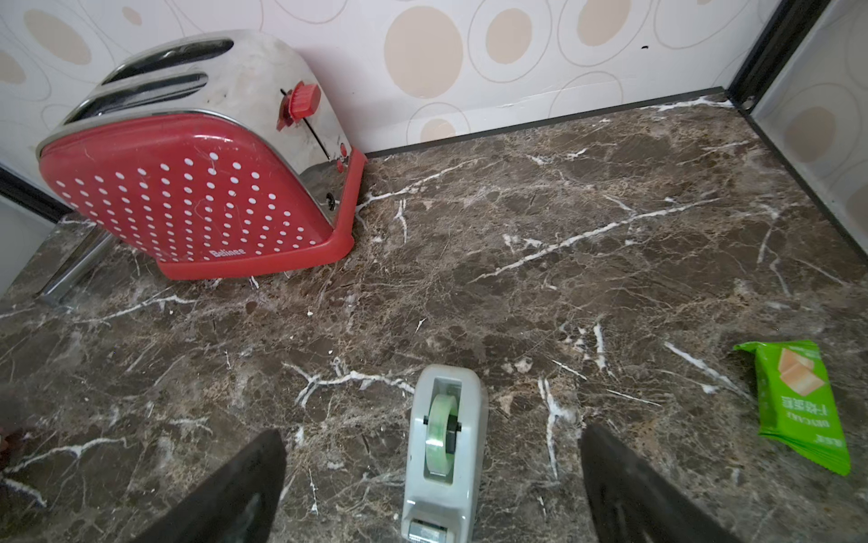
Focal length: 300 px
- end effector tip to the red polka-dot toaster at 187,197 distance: 32.3 centimeters
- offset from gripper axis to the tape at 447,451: right: 1.0 centimeters, down: 12.1 centimeters
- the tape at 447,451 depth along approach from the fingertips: 8.0 centimeters
